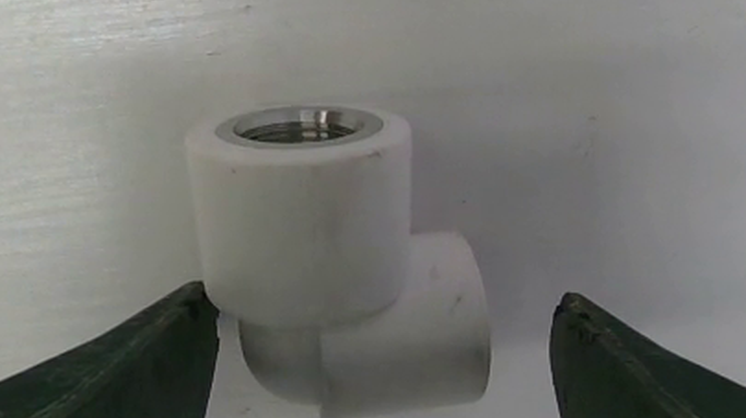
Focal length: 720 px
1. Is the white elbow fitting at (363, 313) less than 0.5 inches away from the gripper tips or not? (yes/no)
No
